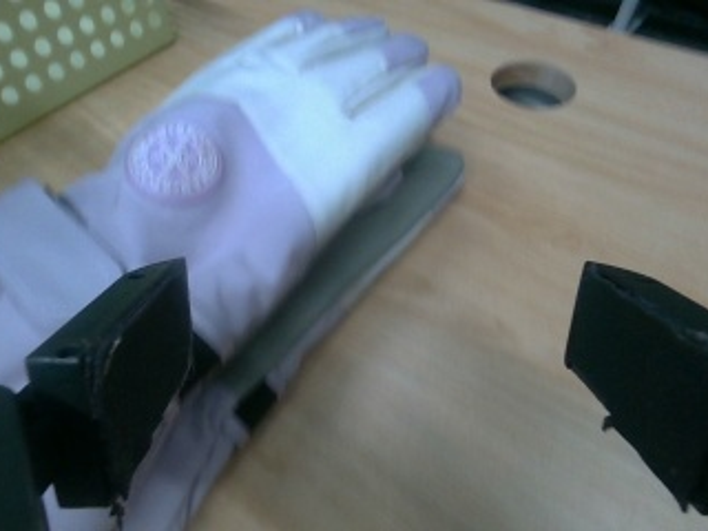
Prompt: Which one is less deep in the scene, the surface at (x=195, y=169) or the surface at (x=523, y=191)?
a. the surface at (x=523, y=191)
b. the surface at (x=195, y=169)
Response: b

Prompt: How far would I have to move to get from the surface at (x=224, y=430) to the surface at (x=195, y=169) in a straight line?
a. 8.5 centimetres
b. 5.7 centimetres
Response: a

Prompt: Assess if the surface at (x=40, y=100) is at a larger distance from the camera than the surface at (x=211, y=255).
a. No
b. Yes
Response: b

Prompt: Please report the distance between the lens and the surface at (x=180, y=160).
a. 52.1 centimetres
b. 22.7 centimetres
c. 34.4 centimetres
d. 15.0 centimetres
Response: d

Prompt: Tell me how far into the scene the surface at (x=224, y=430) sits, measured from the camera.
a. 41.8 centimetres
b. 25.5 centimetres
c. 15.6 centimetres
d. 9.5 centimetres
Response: c

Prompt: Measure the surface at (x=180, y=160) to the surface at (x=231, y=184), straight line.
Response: 1.8 centimetres.

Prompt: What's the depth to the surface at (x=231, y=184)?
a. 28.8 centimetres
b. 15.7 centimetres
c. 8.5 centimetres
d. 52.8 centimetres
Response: b

